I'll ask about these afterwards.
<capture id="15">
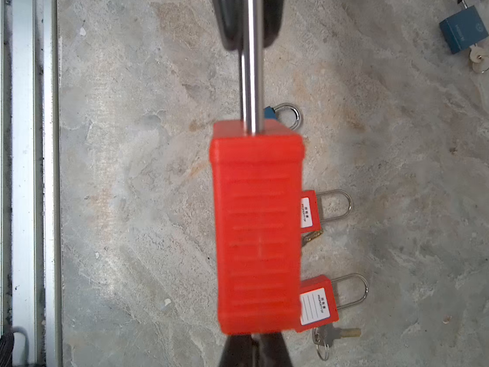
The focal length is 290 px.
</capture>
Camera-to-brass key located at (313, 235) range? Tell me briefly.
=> Looks like 0.317 m.
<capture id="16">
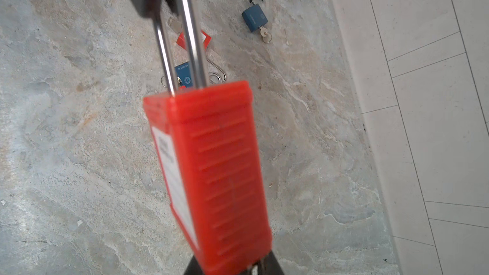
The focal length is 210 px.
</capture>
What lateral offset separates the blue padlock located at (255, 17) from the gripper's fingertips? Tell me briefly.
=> Looks like 0.059 m to the right.
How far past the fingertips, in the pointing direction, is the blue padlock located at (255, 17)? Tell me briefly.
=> 0.413 m.
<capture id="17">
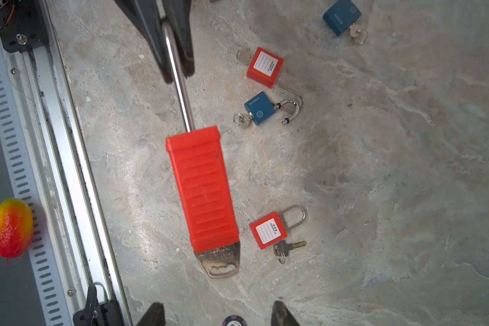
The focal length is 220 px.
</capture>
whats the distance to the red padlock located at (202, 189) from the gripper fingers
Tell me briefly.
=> 0.052 m away.
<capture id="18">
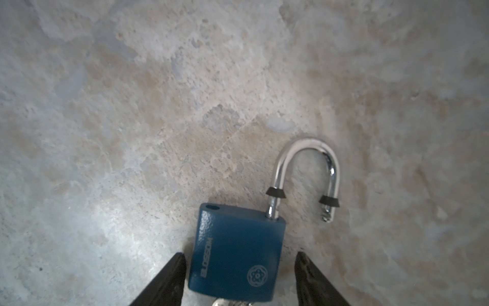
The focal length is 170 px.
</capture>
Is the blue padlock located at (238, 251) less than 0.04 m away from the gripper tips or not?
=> yes
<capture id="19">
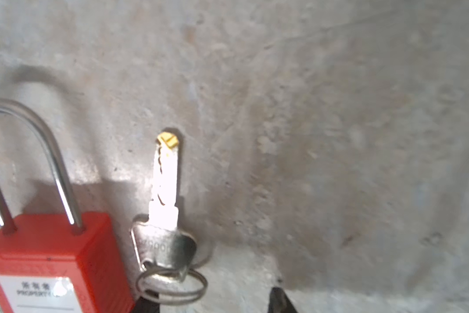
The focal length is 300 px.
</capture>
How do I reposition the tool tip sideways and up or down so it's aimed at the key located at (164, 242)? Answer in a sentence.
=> Move 0.013 m to the left and 0.012 m up to align with the key located at (164, 242).
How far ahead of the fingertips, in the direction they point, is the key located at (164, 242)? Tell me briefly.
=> I'd say 0.014 m.
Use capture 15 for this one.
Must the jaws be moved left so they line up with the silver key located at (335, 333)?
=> no
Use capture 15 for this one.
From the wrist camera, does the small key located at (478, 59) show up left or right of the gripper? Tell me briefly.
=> The small key located at (478, 59)? right.
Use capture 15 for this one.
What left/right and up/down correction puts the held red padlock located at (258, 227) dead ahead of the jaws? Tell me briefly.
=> Approximately 0.003 m to the right and 0.046 m up.
